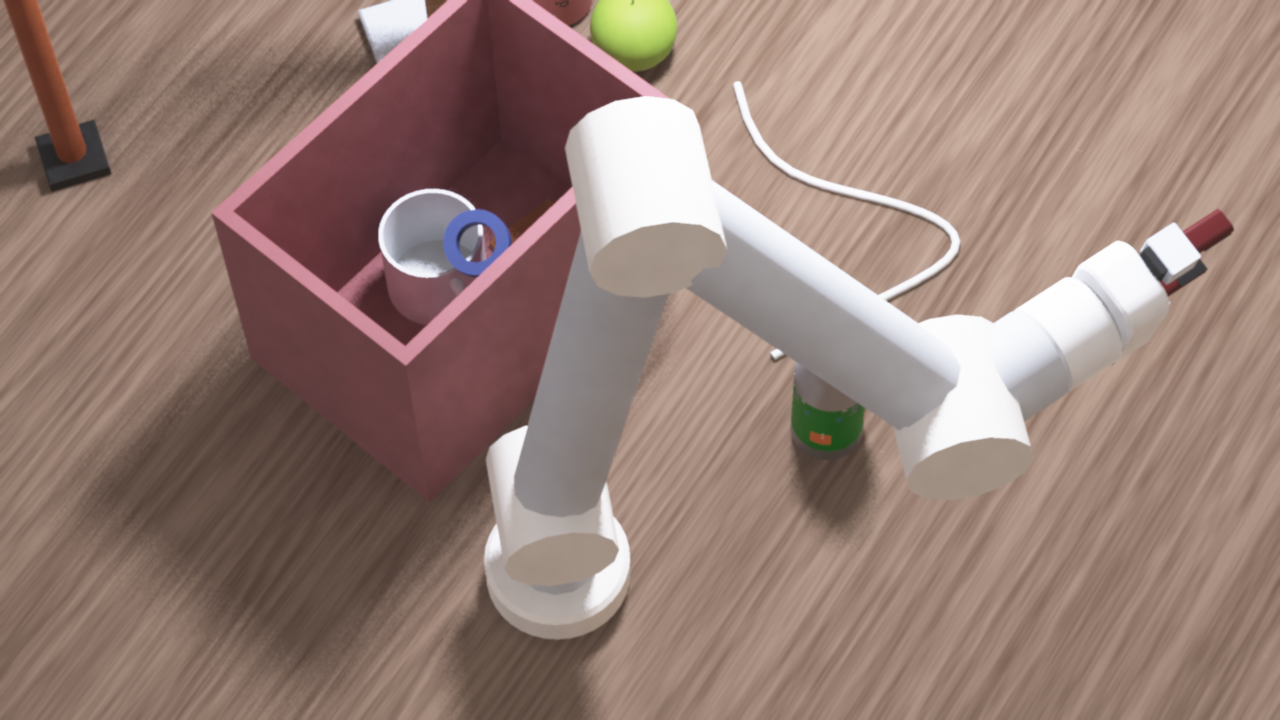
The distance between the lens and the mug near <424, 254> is 7.6 feet.
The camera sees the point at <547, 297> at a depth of 7.1 feet.
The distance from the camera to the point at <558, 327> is 6.1 feet.
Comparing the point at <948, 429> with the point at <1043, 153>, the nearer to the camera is the point at <948, 429>.
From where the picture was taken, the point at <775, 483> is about 7.3 feet away.
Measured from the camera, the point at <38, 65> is 7.4 feet away.
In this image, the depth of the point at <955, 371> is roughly 6.0 feet.
